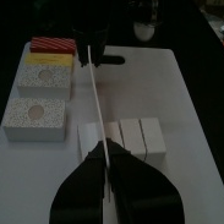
> Which is the more distant of the white cutting board at pixel (179, 96) and the spot at pixel (40, 179)?
white cutting board at pixel (179, 96)
> Which one is more distant from the lens: the spot at pixel (26, 179) or the spot at pixel (38, 48)?
spot at pixel (38, 48)
> Find the distance between the spot at pixel (164, 91) and the camera. Measure in centimetres. Number only.
28.2
> Does the gap between the lens and the spot at pixel (196, 87) exceed 67 centimeters?
No.
> Does the spot at pixel (54, 9) lie beyond 30 centimeters of the camera?
Yes.
> Compute the depth of the spot at pixel (31, 157) in camera coordinates. Measure in centimetres. Number only.
20.7
